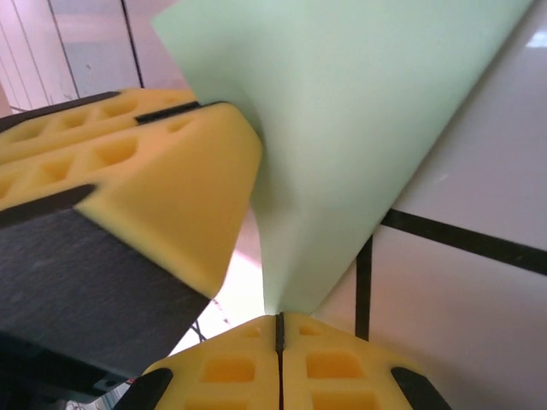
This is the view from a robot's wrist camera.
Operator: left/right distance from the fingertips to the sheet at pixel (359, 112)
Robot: 1.3 centimeters right
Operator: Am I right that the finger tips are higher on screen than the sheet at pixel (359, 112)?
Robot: no
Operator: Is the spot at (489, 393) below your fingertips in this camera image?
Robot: yes
